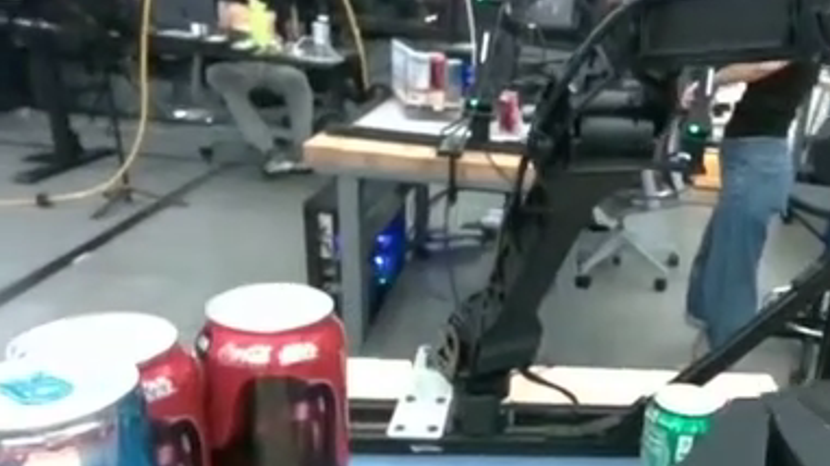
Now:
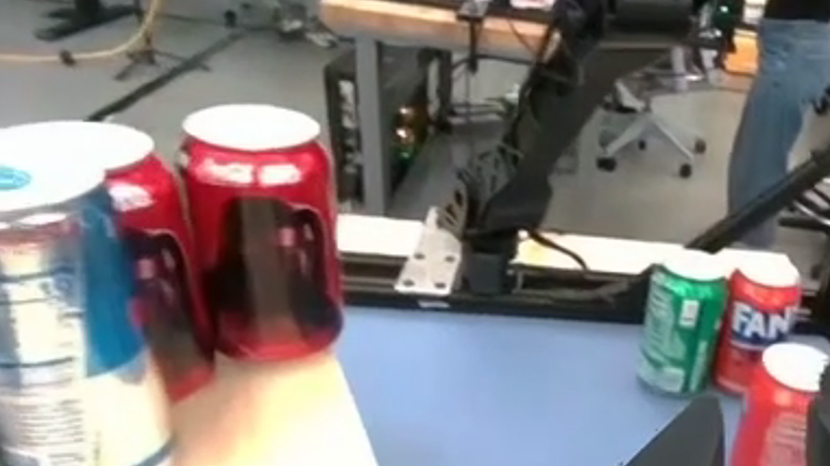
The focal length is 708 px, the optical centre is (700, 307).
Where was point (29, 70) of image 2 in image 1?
[4, 214]
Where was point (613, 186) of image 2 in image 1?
[589, 304]
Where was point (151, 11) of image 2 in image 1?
[133, 152]
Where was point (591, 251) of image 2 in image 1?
[580, 384]
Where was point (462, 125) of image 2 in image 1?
[440, 251]
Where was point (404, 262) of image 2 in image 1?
[394, 405]
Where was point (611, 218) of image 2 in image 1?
[590, 339]
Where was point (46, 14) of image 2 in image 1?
[25, 158]
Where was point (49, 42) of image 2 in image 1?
[26, 185]
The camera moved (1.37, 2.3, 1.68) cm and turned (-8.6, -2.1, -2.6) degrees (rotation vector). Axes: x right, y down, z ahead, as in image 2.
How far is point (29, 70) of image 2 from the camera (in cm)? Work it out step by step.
Same point in image 1: (4, 214)
Lens distortion: too large to triangulate
Depth by eye ≈ 277.7 cm
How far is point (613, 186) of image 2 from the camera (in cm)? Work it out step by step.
Same point in image 1: (589, 304)
Lens distortion: small
Corrected for the turn = (589, 304) rotated by (8.6, 2.1, 2.6) degrees = (617, 193)
Parallax in y = 193 - 186 = 7 px, too small to triangulate
Depth by eye ≈ 273.6 cm
